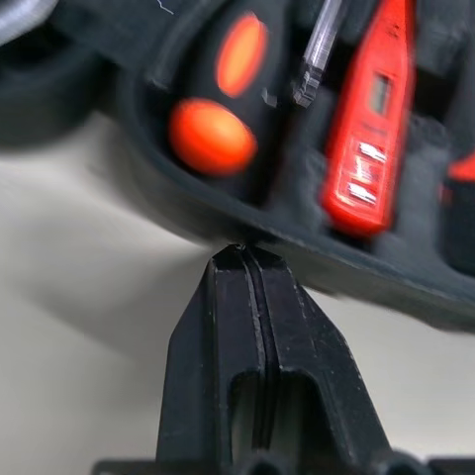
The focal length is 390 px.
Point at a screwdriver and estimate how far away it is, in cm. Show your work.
Position in the image: (365, 141)
Endpoints: (337, 110), (405, 122)
Apparent span = √((405 − 337)² + (122 − 110)²) = 69 px
True span ≈ 2.0 cm
Depth = focal length × true span / apparent span = 390 × 2.0 / 69 = 11.3 cm
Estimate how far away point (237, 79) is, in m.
0.102
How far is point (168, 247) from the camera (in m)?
0.103
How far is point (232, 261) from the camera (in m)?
0.088
